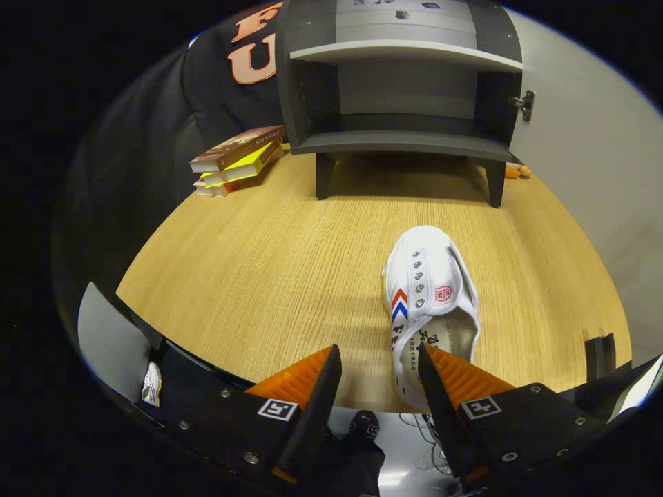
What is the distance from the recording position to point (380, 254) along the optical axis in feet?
0.941

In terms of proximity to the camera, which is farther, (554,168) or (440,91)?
(440,91)

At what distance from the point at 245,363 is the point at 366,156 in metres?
0.507

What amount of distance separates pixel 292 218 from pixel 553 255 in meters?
0.426

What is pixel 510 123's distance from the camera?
0.699 feet

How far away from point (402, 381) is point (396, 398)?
0.069 meters

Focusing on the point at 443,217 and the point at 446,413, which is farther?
the point at 443,217

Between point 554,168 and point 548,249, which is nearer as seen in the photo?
point 554,168

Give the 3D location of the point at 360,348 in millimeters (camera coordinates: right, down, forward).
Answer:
(26, 119, 214)

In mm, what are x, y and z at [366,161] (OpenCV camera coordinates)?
(68, -223, 464)

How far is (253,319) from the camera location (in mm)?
265

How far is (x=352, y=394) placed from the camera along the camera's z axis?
0.182m

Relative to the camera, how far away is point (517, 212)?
0.923ft

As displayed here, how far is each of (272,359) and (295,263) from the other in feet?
0.487

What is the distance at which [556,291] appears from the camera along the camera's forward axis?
180 millimetres

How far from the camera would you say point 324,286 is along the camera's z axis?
0.900ft

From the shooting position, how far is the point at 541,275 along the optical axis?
203mm
